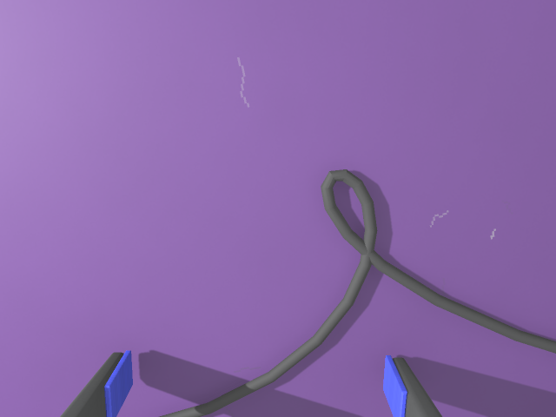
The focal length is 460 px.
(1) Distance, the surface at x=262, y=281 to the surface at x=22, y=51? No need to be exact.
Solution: 4 inches
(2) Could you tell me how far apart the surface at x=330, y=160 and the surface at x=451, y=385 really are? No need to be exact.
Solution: 4 inches
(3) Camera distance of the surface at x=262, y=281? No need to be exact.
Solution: 6 inches
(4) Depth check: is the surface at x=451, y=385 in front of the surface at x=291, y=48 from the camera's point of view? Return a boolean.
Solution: false
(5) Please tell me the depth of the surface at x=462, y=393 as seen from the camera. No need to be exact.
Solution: 7 inches
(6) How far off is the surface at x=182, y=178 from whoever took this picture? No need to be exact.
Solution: 6 inches
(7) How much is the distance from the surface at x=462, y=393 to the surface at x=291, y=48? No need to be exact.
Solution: 5 inches
